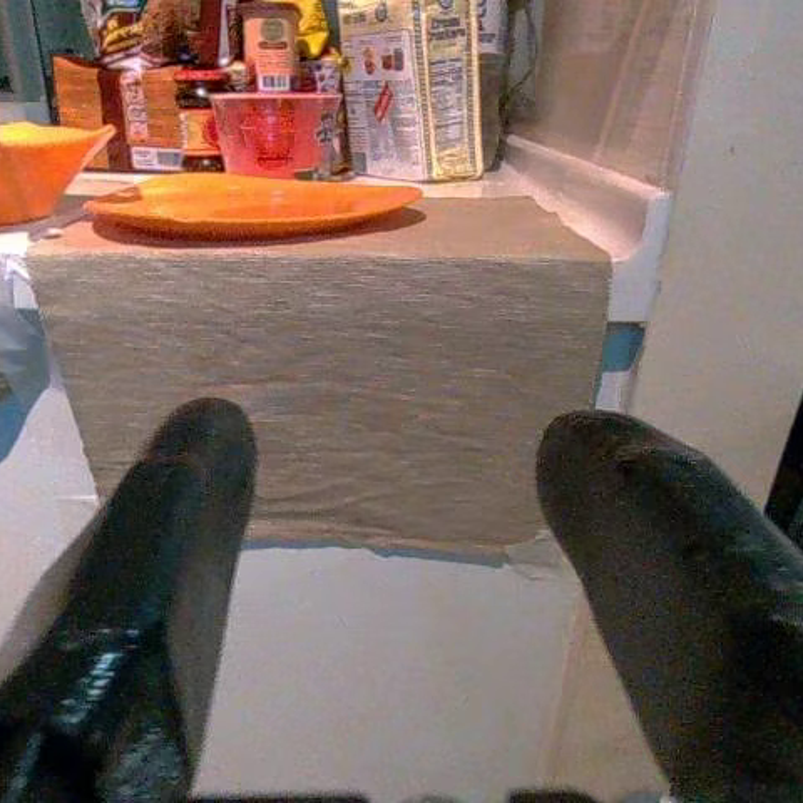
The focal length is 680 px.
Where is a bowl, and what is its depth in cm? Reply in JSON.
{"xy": [271, 134], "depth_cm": 63.2}
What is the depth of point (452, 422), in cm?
41.6
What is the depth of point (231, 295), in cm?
39.1
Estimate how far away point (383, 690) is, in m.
0.530
